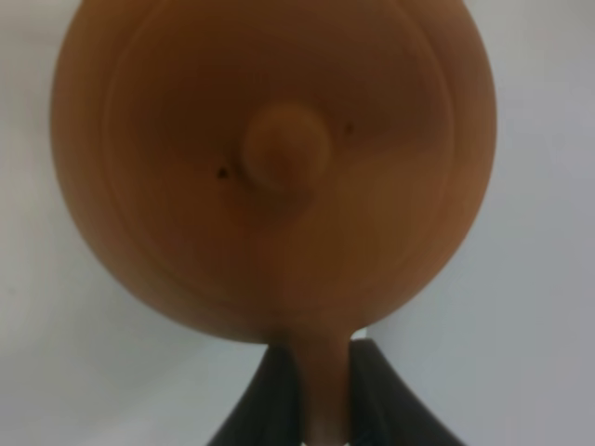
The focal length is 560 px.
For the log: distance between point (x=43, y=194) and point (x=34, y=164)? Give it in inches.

roughly 0.3 inches

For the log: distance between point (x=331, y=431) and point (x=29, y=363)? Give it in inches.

roughly 3.5 inches

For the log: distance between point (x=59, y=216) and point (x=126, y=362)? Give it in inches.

roughly 2.1 inches

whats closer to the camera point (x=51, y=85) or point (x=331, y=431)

point (x=331, y=431)

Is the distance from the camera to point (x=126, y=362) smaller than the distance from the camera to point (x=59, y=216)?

no

